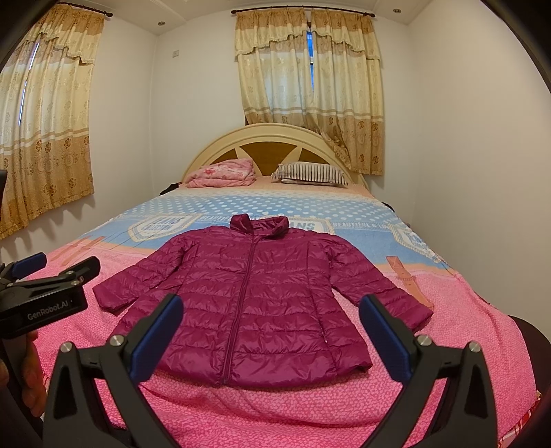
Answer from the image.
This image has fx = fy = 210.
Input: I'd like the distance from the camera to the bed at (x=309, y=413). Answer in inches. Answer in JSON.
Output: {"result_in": 7.8}
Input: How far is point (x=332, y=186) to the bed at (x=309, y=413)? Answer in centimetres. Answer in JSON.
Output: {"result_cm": 158.6}
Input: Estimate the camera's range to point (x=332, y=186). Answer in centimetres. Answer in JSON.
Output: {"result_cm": 159.2}
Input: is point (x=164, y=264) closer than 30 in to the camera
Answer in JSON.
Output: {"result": true}
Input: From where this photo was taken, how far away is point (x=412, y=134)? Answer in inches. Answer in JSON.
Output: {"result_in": 61.0}
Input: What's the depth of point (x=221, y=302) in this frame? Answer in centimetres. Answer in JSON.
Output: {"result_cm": 36.2}
